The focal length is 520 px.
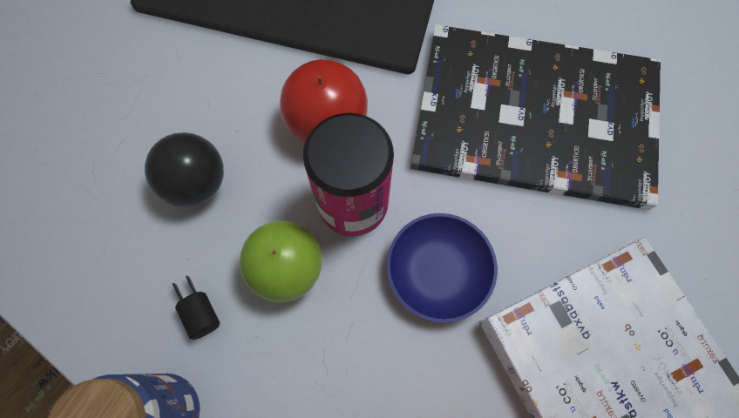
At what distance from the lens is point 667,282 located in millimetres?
431

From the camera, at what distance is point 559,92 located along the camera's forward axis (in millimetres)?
506

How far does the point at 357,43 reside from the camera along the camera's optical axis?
0.525m

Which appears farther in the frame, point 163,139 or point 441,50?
point 441,50

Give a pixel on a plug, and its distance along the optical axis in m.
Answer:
(196,313), 0.432 m

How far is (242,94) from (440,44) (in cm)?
20.6

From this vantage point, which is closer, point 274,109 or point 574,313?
point 574,313

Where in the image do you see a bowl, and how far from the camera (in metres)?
(442, 267), 0.465 metres

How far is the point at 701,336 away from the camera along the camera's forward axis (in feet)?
1.371

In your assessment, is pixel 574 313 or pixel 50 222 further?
pixel 50 222

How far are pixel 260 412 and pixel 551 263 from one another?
0.287m

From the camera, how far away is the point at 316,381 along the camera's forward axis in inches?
17.30

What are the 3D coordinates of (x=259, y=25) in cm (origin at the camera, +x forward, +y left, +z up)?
(53.1, 11.4, 18.9)

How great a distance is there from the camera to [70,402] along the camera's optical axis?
321mm

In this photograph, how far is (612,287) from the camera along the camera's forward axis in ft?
1.410

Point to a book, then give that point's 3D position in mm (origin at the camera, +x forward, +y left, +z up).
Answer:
(541, 117), at (498, -166, 89)

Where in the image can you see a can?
[349,171]

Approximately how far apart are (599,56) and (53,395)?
1.408 metres

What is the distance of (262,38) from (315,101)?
0.143 metres

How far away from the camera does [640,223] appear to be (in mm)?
481

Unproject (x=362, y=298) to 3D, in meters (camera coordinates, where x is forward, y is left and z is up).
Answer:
(0.460, 0.006, -0.080)
